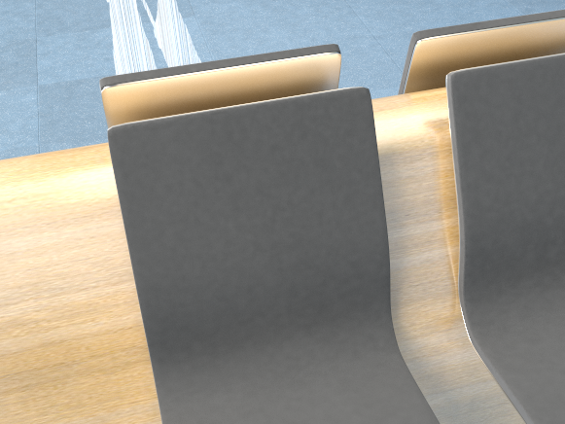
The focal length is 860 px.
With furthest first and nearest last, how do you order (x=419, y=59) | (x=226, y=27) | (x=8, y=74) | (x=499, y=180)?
(x=226, y=27), (x=8, y=74), (x=419, y=59), (x=499, y=180)

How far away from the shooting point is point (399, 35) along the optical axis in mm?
3875

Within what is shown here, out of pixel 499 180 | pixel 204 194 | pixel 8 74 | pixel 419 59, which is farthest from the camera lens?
pixel 8 74

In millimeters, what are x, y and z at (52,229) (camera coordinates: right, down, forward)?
(-423, 31, 1627)

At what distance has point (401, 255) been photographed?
1.78 m

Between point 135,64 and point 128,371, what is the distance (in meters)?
1.23

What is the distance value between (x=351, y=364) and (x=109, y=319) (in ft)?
1.59

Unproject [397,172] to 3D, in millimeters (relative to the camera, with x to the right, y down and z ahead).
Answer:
(233, -80, 1736)

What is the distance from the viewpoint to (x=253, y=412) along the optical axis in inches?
65.1

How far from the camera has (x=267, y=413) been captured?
1648mm

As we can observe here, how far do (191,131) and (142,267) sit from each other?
0.27 m

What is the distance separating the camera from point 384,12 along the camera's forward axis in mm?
4095

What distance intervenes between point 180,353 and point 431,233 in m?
0.56

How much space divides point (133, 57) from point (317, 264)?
1252mm

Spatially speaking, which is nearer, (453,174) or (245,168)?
(245,168)

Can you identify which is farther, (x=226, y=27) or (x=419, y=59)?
(x=226, y=27)

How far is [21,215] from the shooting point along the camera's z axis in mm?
1610

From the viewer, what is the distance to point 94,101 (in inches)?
138

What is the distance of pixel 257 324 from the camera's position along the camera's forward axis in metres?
1.71

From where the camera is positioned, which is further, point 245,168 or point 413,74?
point 413,74

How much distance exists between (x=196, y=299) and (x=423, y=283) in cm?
49

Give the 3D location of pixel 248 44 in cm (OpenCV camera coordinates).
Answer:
(-15, -75, 388)

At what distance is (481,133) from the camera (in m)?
1.68
